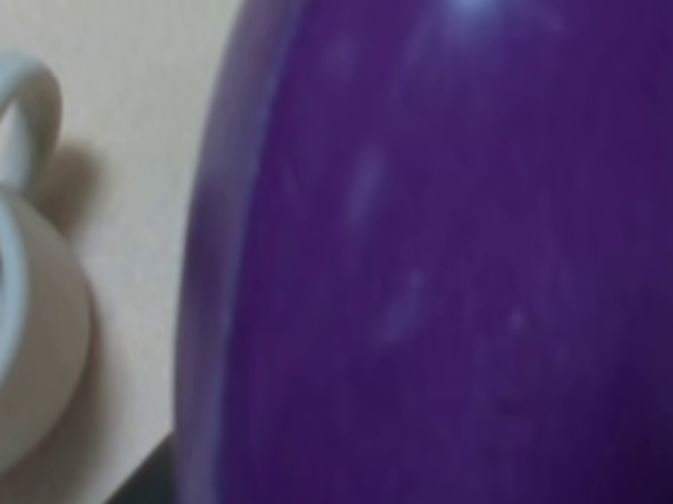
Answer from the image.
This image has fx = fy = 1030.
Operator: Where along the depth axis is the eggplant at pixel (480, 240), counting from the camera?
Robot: 7 centimetres
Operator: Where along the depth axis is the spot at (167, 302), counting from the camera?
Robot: 19 centimetres
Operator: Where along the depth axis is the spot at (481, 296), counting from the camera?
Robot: 7 centimetres
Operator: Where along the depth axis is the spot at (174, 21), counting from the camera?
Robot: 20 centimetres
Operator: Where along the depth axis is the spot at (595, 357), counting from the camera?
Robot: 7 centimetres
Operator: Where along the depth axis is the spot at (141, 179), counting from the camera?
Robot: 19 centimetres
